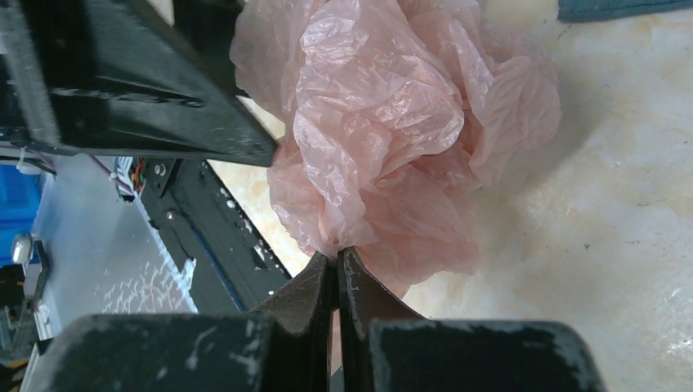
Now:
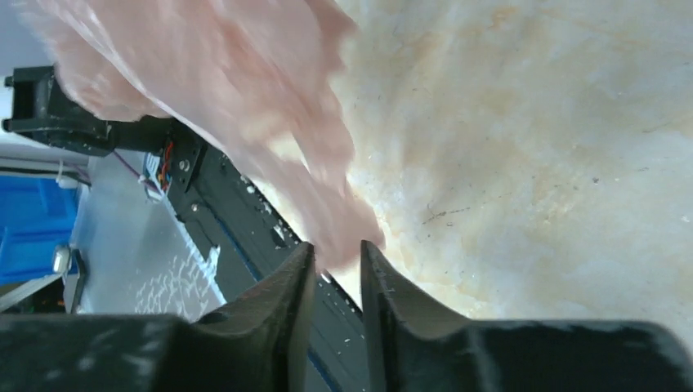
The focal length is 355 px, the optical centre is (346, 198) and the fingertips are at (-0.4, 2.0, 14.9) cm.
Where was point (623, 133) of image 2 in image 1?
[618, 203]
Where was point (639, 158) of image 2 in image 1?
[631, 231]
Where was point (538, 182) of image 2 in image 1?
[529, 241]
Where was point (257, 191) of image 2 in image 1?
[238, 207]
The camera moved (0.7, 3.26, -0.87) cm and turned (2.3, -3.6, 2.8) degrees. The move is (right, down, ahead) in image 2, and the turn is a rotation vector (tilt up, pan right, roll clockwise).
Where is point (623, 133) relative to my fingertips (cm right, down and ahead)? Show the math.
In image 1: (618, 203)
Lens distortion: small
Without the rotation = (618, 203) rotated by (-2.3, 3.6, -2.8) degrees = (656, 203)
Disparity in y = 203 - 133 = 70 px
Pixels from centre = 203 - 198 = 5 px
Depth = (focal length × move down - pixels from centre × move ahead) / disparity = (355 × 3.26 - 5 × (-0.87)) / 70 = (1157.3 - (-4.35)) / 70 = 1161.65 / 70 = 16.6 cm
Right of the camera ≈ 13.2 cm
Down from the camera ≈ -3.1 cm
From the fingertips = (right, down, depth) - fingertips = (13.2, -3.1, 16.6) - (-0.4, 2.0, 14.9) = (13.6, -5.1, 1.7) cm
If I closed now, would that point be between the fingertips? no
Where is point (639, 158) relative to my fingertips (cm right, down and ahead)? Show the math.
In image 1: (631, 231)
Lens distortion: small
Without the rotation = (631, 231) rotated by (-2.3, 3.6, -2.8) degrees = (673, 232)
Disparity in y = 232 - 158 = 74 px
Pixels from centre = 232 - 198 = 34 px
Depth = (focal length × move down - pixels from centre × move ahead) / disparity = (355 × 3.26 - 34 × (-0.87)) / 74 = (1157.3 - (-29.58)) / 74 = 1186.88 / 74 = 16.0 cm
Right of the camera ≈ 13.4 cm
Down from the camera ≈ -1.8 cm
From the fingertips = (right, down, depth) - fingertips = (13.4, -1.8, 16.0) - (-0.4, 2.0, 14.9) = (13.8, -3.8, 1.1) cm
If I closed now, would that point be between the fingertips? no
